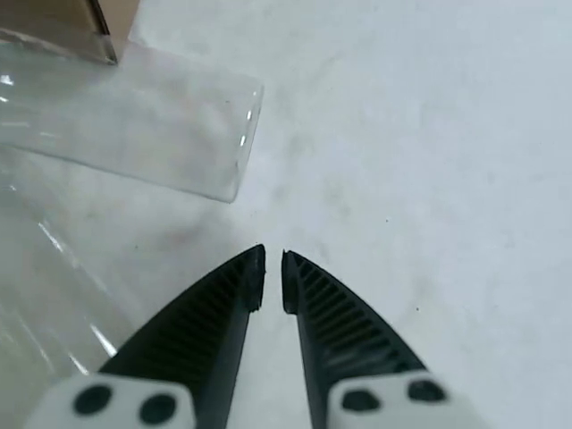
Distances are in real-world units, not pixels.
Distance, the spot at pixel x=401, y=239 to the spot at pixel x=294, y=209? That's roughly 5.3cm.
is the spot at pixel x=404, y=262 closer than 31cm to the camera Yep
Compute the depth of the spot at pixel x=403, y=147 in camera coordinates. I'd estimate 20.5cm.
